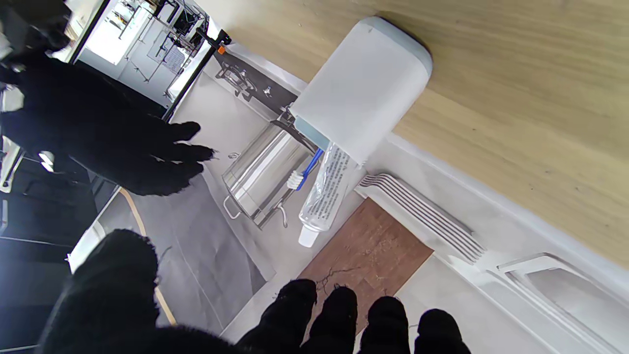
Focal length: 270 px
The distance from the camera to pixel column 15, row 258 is 264.3 centimetres.
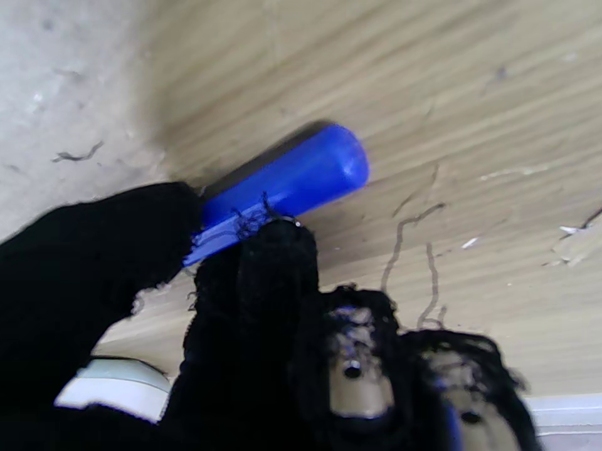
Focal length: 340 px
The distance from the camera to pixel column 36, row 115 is 7.0 centimetres.
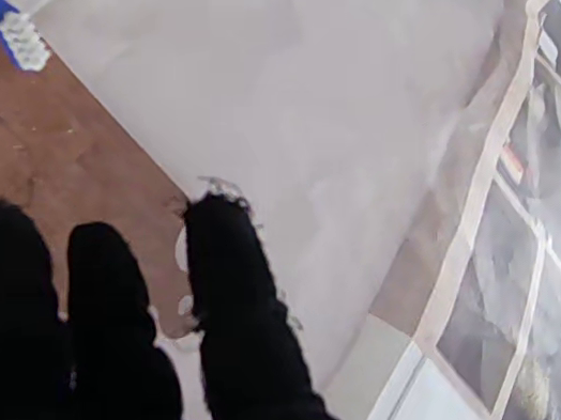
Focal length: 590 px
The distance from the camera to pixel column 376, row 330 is 72.3 centimetres.
